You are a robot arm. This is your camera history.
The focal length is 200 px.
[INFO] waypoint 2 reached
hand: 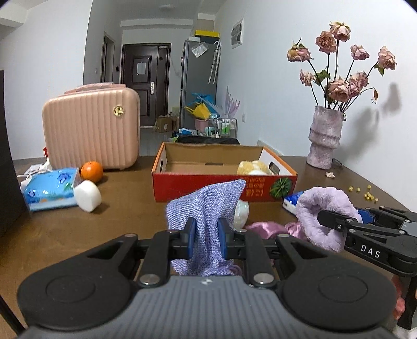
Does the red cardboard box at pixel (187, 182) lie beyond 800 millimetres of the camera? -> no
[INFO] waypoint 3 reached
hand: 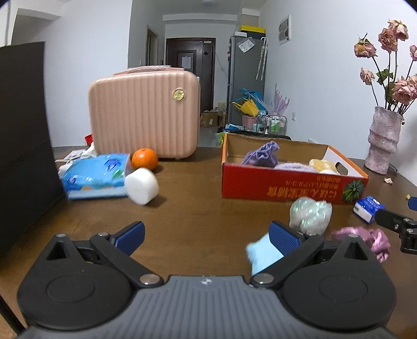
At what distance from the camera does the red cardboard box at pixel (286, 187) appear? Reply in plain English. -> Somewhere near 341 millimetres.
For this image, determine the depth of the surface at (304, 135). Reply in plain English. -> Depth: 1573 millimetres.
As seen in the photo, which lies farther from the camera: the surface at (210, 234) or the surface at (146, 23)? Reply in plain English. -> Probably the surface at (146, 23).
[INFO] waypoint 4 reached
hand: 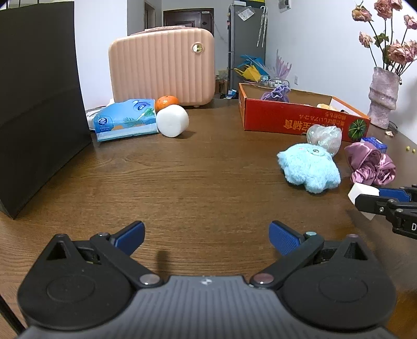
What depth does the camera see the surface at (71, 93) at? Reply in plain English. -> Somewhere near 285 millimetres.
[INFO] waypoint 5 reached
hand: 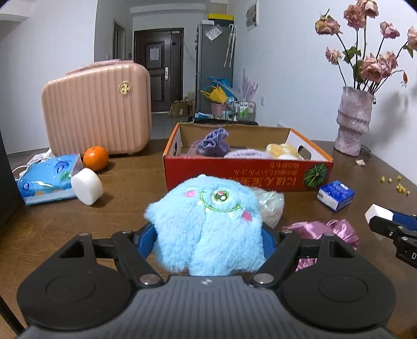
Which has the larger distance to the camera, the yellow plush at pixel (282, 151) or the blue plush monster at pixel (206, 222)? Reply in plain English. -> The yellow plush, it's more distant.
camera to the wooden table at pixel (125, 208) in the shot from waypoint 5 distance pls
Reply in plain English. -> It's about 302 millimetres away.
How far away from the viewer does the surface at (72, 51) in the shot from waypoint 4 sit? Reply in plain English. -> Roughly 250 millimetres from the viewpoint.
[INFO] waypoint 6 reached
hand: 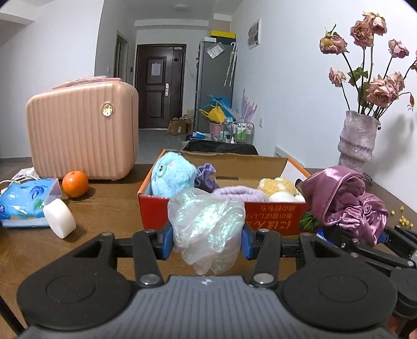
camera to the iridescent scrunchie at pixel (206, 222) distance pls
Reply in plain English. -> It's roughly 125 millimetres from the lens.
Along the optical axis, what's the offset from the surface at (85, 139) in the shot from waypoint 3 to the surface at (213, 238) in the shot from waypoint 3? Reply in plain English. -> -2155 millimetres.
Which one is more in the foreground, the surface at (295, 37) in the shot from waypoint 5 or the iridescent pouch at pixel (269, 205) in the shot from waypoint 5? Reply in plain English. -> the iridescent pouch at pixel (269, 205) in the shot from waypoint 5
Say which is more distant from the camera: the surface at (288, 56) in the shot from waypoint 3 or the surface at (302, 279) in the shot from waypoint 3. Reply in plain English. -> the surface at (288, 56) in the shot from waypoint 3
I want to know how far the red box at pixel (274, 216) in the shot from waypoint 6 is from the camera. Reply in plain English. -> 287 millimetres from the camera.
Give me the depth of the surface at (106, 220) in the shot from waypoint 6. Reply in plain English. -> About 308 millimetres.
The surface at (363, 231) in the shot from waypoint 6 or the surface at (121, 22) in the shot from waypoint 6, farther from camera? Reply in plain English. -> Looks like the surface at (121, 22) in the shot from waypoint 6.
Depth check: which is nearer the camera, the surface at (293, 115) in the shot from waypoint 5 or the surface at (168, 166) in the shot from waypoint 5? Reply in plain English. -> Pretty sure it's the surface at (168, 166) in the shot from waypoint 5.
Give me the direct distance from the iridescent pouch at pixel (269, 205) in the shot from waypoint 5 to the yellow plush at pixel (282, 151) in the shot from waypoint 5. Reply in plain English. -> The distance is about 197 millimetres.
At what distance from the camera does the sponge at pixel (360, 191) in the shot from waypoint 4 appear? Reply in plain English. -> Estimated at 163 millimetres.
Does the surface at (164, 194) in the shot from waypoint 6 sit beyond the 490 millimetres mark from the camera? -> no
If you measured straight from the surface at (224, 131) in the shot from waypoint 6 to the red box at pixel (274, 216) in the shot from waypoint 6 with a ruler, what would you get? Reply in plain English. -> Roughly 2081 millimetres.
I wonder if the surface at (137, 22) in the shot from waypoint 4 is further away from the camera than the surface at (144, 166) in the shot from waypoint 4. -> yes
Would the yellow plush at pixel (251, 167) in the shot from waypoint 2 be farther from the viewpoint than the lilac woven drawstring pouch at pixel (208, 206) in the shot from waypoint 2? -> yes
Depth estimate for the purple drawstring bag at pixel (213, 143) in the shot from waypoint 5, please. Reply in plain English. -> It's about 358 millimetres away.
